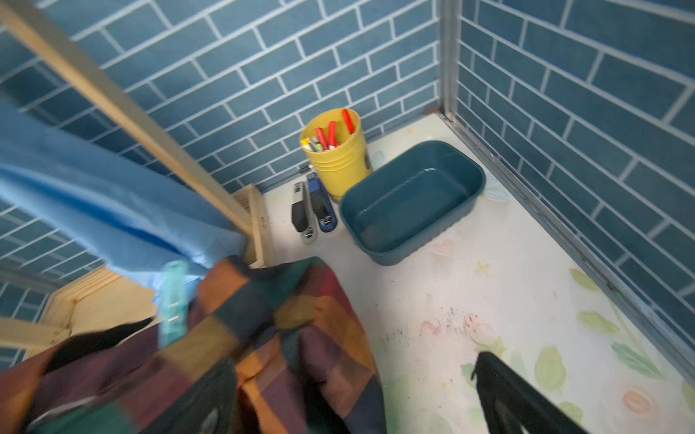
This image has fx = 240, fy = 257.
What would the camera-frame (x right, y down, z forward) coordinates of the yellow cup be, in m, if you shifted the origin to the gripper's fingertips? (-0.017, -0.151, 0.354)
